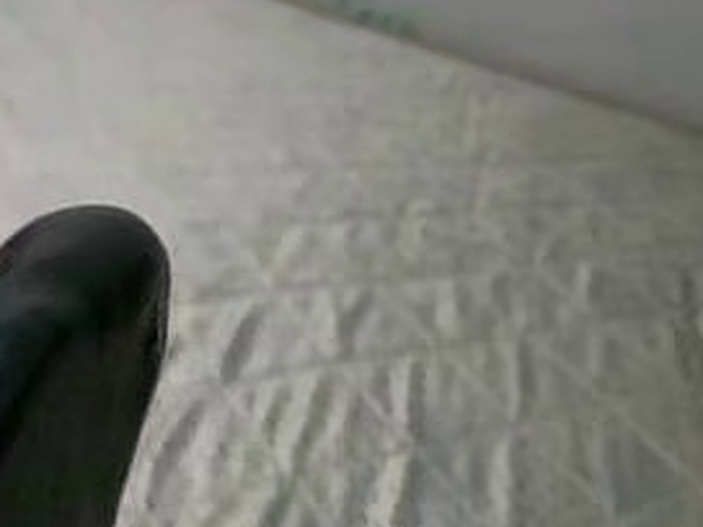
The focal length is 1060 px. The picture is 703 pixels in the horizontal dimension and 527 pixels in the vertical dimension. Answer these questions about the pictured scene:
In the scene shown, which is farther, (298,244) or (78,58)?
(78,58)

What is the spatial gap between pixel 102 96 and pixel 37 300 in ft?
3.389

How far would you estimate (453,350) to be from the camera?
0.833 meters

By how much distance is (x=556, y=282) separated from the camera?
971 millimetres

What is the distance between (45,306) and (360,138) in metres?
1.072

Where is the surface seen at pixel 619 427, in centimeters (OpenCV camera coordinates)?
(20.6, 12.6, 79.8)

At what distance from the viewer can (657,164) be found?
129.5 centimetres

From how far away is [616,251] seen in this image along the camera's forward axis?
41.57 inches

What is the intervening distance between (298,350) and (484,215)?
339mm

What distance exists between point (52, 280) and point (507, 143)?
117.7cm

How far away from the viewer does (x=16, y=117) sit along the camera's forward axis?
3.250 feet

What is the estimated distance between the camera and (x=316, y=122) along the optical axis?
3.760ft

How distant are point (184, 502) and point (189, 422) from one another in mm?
73

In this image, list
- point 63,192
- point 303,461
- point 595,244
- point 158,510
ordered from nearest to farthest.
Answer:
1. point 158,510
2. point 303,461
3. point 63,192
4. point 595,244

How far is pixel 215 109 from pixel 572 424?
0.533m

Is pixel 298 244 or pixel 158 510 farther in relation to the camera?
pixel 298 244

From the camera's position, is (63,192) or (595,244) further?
(595,244)

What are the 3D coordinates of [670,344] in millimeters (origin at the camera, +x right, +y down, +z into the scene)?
(287, 73, 925)

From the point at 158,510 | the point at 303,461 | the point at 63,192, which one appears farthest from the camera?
the point at 63,192

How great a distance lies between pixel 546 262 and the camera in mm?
997

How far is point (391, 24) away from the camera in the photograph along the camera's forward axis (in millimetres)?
1484

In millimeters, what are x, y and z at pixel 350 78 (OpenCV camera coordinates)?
(0, -229, 1286)

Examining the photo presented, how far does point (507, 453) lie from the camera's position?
29.06 inches
